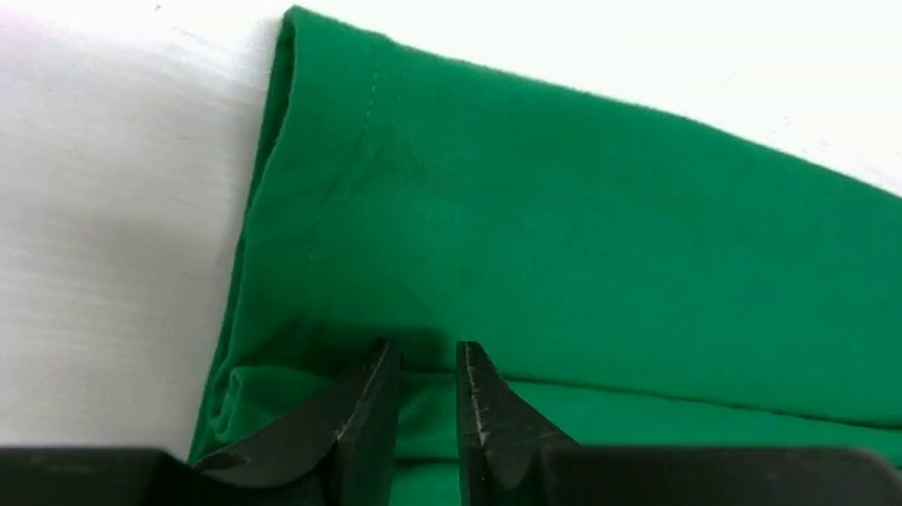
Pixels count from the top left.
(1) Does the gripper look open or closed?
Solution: The gripper looks slightly open, with a gap between its two fingertips.
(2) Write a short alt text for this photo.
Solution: A folded green cloth lies on a white surface, with dark gripper fingers at the bottom edge.
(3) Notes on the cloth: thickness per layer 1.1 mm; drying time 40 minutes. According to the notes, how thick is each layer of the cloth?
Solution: Each layer of the cloth is 1.1 mm thick.
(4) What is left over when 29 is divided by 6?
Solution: A remainder of 5
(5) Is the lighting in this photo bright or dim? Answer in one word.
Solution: Bright
(6) How far am I from the green cloth at (612, 235), measured at the fingertips? Report lengths in centimetres.
Solution: About 6.2 centimeters from the green cloth at (612, 235).
